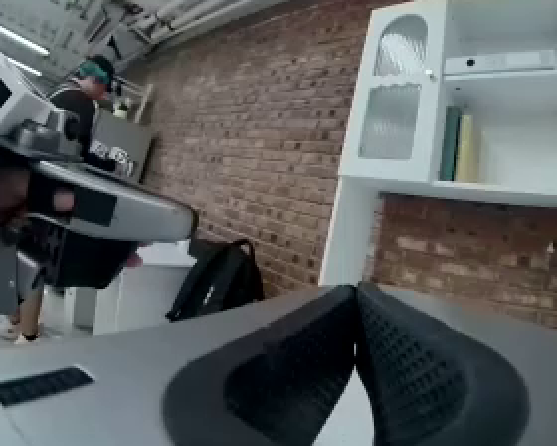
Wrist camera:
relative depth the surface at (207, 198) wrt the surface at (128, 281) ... 62 cm.
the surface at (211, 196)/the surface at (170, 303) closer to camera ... The surface at (170, 303).
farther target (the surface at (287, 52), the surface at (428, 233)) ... The surface at (287, 52).
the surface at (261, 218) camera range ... 172 cm.
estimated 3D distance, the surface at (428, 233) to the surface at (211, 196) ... 145 cm.
